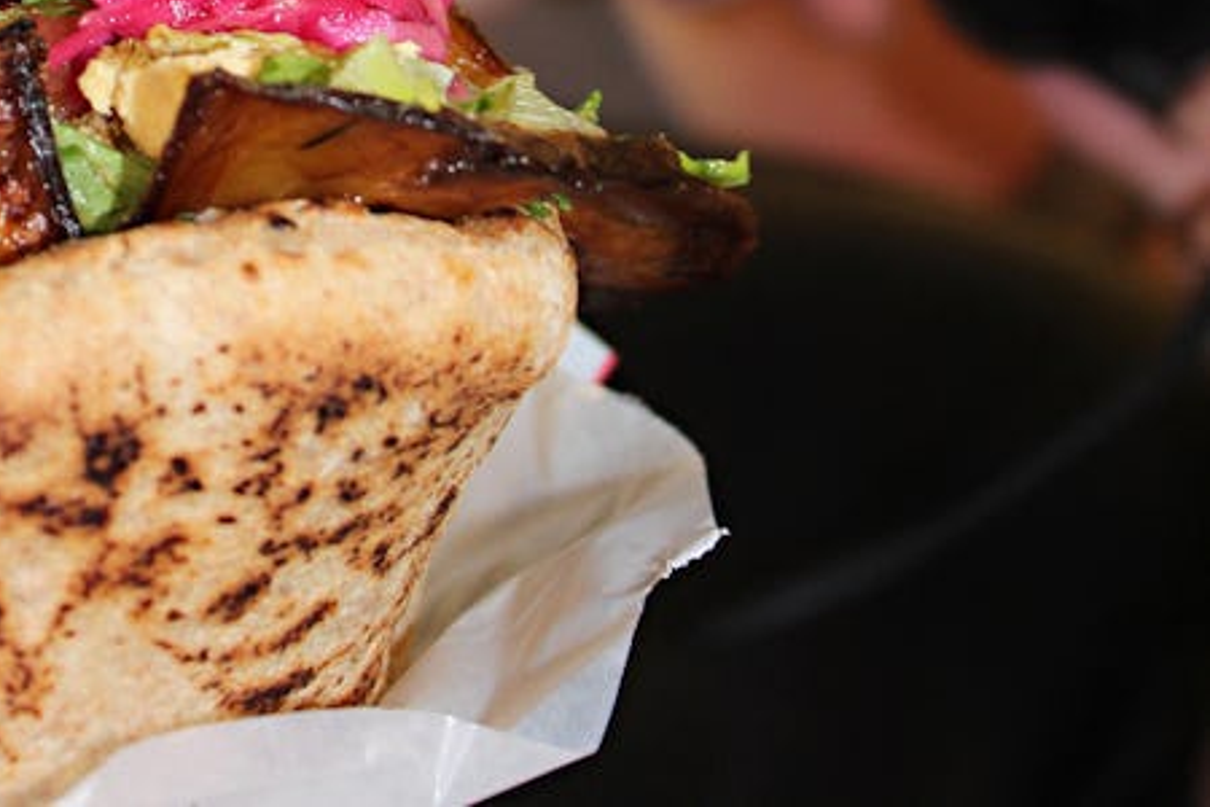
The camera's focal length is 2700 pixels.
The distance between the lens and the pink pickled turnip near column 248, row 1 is 31.1 centimetres.
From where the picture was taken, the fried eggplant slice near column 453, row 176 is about 28.8 centimetres away.
